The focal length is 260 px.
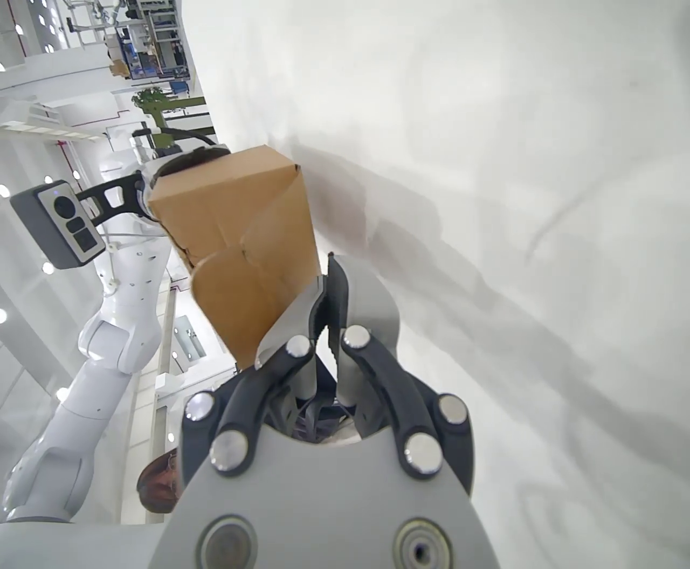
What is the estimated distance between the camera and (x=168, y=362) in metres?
5.70

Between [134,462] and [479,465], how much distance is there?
621.6 centimetres

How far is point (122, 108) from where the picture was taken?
5199 mm

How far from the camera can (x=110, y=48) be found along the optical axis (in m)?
3.90

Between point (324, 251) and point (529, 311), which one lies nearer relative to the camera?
point (529, 311)

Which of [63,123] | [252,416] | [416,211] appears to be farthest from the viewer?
[63,123]

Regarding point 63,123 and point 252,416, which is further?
point 63,123

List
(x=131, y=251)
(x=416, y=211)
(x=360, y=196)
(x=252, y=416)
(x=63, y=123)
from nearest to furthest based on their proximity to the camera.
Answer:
(x=252, y=416), (x=416, y=211), (x=360, y=196), (x=131, y=251), (x=63, y=123)

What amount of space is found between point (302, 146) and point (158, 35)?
5896 millimetres

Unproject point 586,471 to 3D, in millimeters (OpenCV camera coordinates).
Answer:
(85, 67, 76)

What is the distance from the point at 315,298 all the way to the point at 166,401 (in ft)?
23.07

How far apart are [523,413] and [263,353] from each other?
10.2 cm

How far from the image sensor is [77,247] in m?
0.18

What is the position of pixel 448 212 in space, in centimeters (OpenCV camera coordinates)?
(4.1, -2.3, 9.4)

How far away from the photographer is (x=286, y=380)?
73mm

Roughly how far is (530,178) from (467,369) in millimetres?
88

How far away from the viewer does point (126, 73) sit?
4234mm

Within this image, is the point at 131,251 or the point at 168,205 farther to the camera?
the point at 131,251

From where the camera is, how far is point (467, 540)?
42 mm

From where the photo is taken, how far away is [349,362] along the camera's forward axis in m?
0.08

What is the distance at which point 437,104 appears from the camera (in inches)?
3.17

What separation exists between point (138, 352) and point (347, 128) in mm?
505

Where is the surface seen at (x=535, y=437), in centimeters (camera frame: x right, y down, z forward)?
(7.8, 6.4, 9.3)
